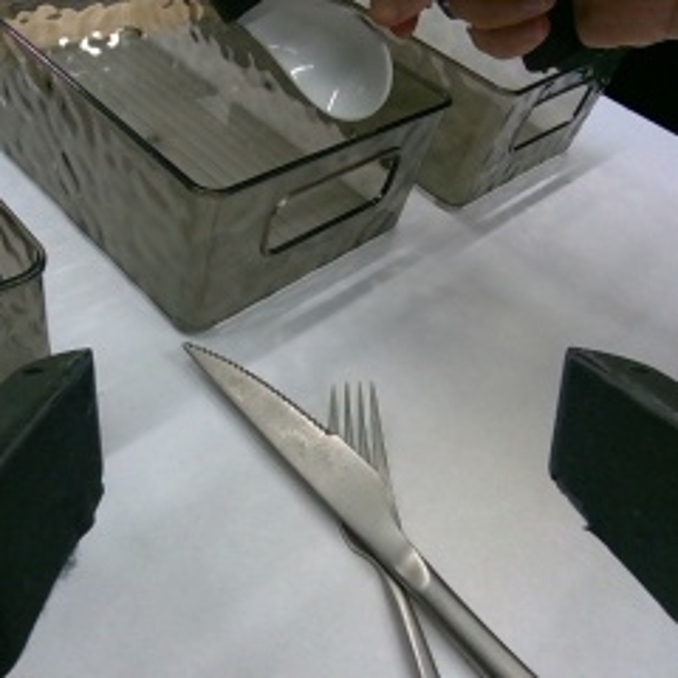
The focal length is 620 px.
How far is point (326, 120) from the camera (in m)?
0.352
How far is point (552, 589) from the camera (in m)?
0.219
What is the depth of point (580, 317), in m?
0.321
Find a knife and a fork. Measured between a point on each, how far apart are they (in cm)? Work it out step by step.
Knife: pixel (317, 456), depth ≈ 23.0 cm
Fork: pixel (360, 430), depth ≈ 24.9 cm
Gap in the image plane ≈ 2.0 cm
Depth gap = 24.9 - 23.0 = 1.9 cm
Distance = √(gap in the image plane² + depth gap²) = √(2.0² + 1.9²) = 2.8 cm
